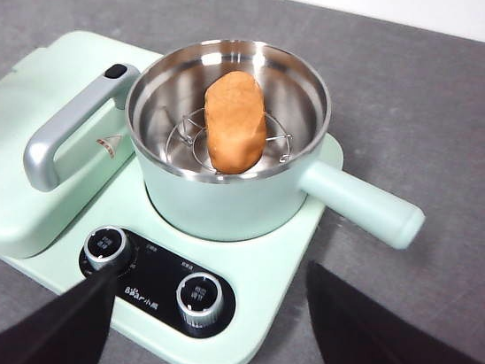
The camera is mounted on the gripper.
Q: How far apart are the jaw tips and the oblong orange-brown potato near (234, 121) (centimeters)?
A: 19 centimeters.
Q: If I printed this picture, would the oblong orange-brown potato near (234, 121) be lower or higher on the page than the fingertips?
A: Higher.
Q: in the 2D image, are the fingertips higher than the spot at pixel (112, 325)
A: Yes.
